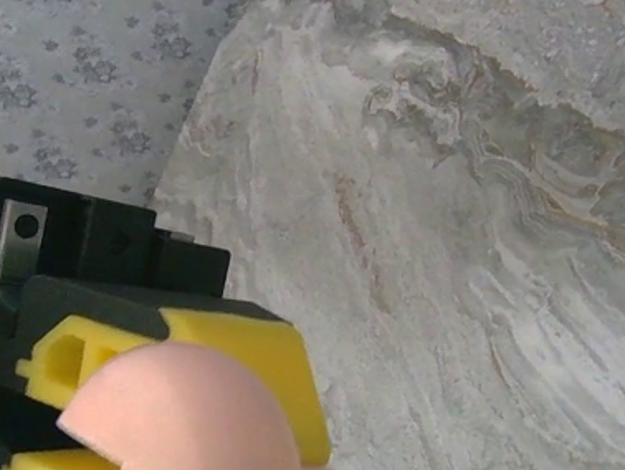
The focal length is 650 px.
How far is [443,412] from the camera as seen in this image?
1.056 ft

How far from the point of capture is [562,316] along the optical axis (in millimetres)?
286

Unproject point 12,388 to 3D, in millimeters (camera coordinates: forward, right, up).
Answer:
(135, -64, -33)

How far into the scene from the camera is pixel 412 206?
1.269ft

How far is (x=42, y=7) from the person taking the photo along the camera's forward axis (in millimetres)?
661

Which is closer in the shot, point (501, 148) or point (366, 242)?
point (501, 148)

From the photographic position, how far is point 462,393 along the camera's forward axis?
12.45 inches

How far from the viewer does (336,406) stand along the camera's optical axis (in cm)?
38.7

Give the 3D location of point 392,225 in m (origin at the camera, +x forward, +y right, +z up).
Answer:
(0.396, 0.049, 0.005)

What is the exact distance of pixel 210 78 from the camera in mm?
692

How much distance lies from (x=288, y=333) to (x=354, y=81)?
0.370m

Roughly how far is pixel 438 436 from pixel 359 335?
8.9 centimetres

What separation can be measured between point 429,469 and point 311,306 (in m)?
0.149

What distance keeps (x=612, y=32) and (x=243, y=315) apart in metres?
0.265

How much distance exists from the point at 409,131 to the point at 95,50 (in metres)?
0.428

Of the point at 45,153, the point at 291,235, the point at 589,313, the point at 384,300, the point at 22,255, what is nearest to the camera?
the point at 22,255

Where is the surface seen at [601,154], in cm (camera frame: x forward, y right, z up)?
(29.7, 13.2, 3.6)

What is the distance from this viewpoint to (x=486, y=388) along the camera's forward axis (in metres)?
0.306

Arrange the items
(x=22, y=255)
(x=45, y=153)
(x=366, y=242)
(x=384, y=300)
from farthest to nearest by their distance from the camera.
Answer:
(x=45, y=153), (x=366, y=242), (x=384, y=300), (x=22, y=255)

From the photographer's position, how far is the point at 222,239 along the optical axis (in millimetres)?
566

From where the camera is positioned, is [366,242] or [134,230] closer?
[134,230]

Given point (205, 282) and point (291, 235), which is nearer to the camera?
point (205, 282)

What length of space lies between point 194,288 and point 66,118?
23.24 inches
